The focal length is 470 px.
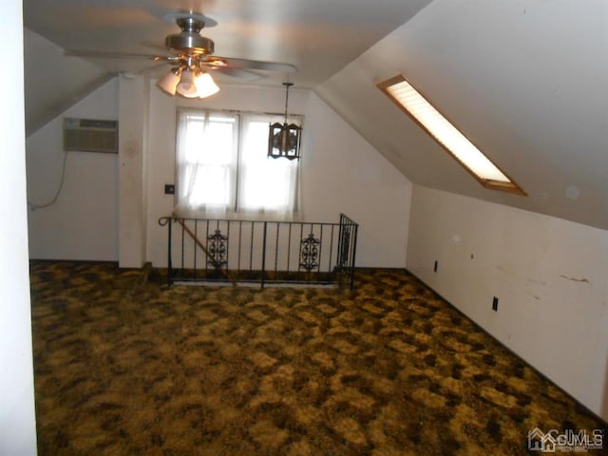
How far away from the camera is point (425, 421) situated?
2.92 meters

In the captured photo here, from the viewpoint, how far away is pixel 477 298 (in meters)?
4.53

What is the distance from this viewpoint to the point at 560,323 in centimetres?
336

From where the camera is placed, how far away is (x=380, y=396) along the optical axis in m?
3.18

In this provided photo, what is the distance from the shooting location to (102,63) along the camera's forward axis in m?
4.62

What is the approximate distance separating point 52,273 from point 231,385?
11.1 feet

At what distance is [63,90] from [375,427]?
4.34 m

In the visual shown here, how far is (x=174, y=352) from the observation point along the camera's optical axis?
3.65 m

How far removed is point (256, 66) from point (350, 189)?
11.9ft

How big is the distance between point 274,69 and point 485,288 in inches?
113

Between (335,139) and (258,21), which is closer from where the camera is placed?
(258,21)

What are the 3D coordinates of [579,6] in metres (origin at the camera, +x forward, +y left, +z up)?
(1.52, -0.90, 0.72)

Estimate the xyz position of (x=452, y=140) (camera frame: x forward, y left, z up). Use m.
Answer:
(3.97, -1.26, 0.74)

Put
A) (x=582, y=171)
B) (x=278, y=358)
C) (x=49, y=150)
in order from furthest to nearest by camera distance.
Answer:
(x=49, y=150), (x=278, y=358), (x=582, y=171)

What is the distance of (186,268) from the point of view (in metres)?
6.12

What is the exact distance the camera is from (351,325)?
443cm

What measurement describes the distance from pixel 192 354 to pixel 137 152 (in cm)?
289

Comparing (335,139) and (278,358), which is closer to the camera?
(278,358)

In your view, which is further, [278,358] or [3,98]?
[278,358]

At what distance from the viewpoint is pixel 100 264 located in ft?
19.4

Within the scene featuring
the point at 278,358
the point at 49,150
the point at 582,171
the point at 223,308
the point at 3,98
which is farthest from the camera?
the point at 49,150

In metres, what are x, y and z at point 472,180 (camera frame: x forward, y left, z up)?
(4.25, -1.53, 0.43)

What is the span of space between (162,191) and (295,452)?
13.6 feet
